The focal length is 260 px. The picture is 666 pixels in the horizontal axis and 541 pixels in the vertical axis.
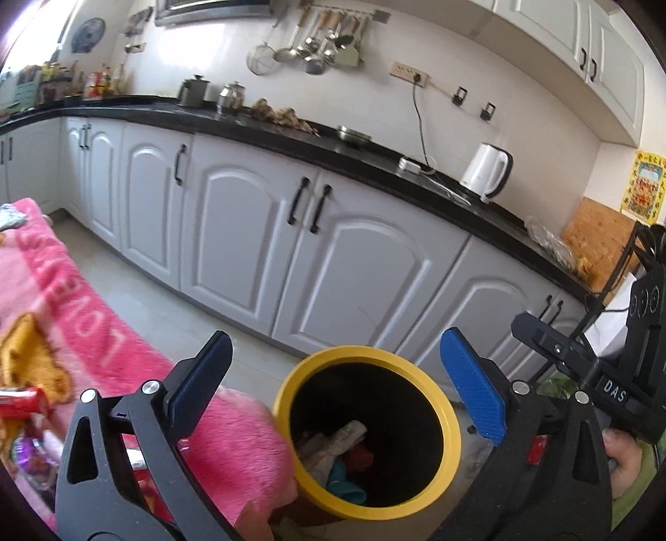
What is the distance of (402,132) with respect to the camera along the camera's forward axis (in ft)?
3.151

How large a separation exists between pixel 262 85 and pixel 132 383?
1261 mm

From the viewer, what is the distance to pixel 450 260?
1.962 ft

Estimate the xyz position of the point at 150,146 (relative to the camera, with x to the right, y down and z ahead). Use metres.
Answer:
(-0.601, -0.390, 0.620)

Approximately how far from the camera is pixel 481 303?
0.630 metres

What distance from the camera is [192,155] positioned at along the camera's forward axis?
61.1 centimetres

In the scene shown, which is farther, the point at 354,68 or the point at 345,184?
the point at 354,68

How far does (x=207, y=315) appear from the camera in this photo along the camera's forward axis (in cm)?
93.8

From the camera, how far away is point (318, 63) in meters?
0.885

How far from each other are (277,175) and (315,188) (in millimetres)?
103

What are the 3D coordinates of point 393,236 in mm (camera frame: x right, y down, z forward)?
(146, -69, 605)

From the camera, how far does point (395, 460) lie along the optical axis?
35.6 centimetres

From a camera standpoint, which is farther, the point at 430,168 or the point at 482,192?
the point at 430,168

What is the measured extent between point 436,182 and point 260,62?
96.9cm

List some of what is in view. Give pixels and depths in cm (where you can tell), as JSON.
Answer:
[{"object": "pink blanket", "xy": [83, 333]}, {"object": "white kettle", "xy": [485, 172], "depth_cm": 79.4}]

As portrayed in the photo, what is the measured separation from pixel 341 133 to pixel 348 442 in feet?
3.175

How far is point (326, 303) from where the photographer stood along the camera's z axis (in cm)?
73.6

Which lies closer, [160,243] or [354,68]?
[160,243]
